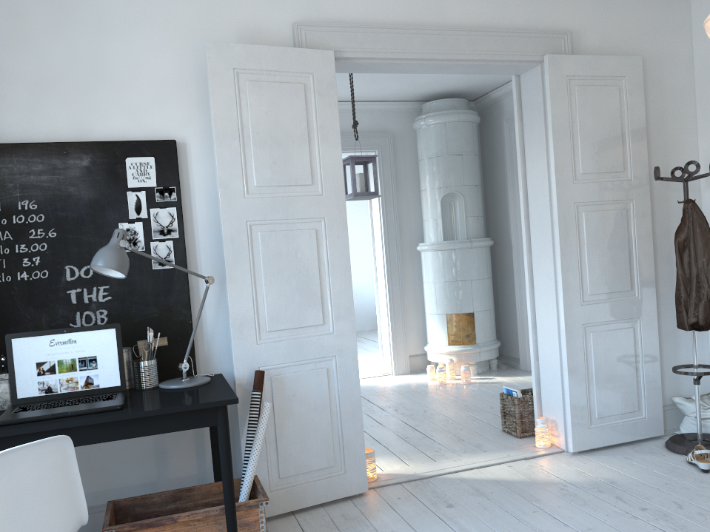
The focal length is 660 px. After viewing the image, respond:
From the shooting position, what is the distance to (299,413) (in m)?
3.31

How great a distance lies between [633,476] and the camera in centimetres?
344

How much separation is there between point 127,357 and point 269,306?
2.30 feet

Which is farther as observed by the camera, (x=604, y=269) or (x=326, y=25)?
(x=604, y=269)

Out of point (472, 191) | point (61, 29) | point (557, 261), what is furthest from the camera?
point (472, 191)

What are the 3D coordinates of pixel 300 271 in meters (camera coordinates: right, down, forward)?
(-0.27, 0.03, 3.32)

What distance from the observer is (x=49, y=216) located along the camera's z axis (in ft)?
9.98

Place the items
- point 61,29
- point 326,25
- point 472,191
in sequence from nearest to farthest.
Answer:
point 61,29
point 326,25
point 472,191

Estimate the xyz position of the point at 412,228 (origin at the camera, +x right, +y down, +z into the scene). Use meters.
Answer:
(0.61, -0.40, 6.90)

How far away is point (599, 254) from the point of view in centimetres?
389

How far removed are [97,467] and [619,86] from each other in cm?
358

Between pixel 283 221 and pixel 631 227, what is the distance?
7.05ft

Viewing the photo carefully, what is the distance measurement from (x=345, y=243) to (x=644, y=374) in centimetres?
206

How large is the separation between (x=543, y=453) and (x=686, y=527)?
3.75 ft

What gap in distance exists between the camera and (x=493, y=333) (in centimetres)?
655

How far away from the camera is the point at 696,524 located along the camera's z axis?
2.81 meters

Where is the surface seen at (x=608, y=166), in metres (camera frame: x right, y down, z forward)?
(1.51, -0.59, 3.91)

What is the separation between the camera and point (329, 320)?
3.40m

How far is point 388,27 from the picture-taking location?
11.7 ft

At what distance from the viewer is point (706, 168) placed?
4.17 meters

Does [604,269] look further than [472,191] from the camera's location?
No

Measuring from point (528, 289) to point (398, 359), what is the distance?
111 inches

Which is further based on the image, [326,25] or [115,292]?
[326,25]
